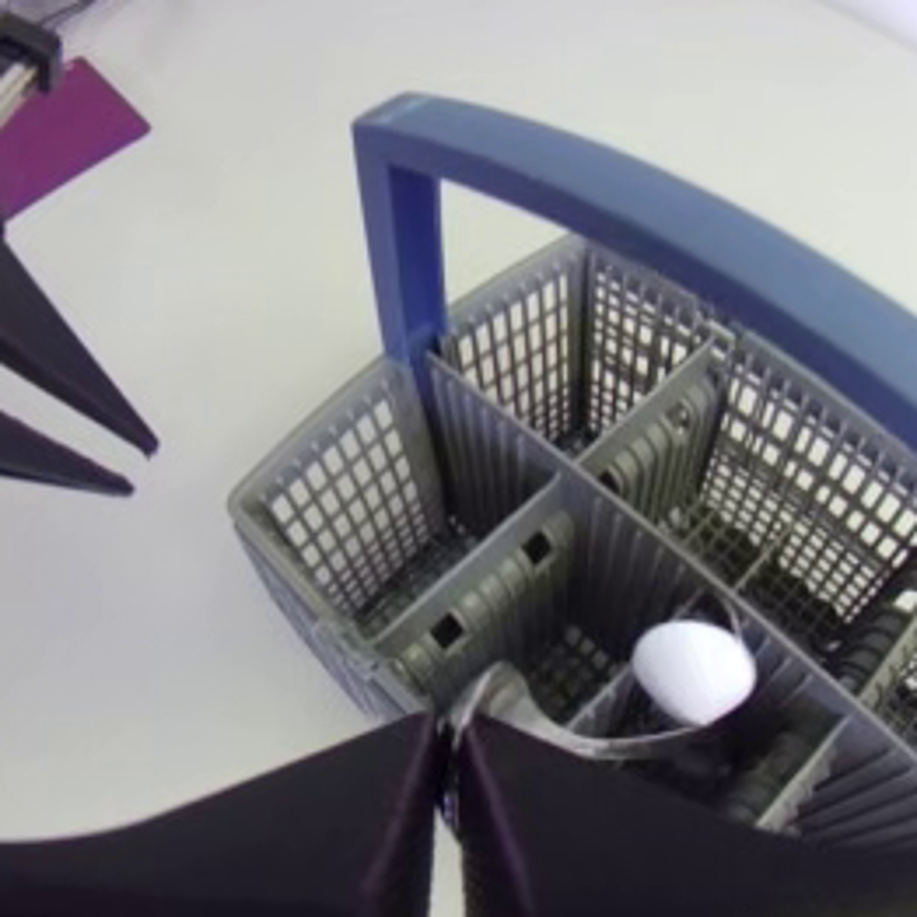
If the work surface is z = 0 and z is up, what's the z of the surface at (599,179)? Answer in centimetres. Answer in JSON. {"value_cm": 21.6}
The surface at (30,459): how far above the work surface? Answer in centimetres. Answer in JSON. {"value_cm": 18.3}
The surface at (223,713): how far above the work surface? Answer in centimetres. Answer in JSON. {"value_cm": 0.0}
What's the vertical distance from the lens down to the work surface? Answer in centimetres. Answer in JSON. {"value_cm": 29.9}
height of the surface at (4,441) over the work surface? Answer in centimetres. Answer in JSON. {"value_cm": 18.8}
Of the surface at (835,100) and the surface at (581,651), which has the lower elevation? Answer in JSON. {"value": "surface at (835,100)"}
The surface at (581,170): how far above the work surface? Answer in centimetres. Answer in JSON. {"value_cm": 21.5}
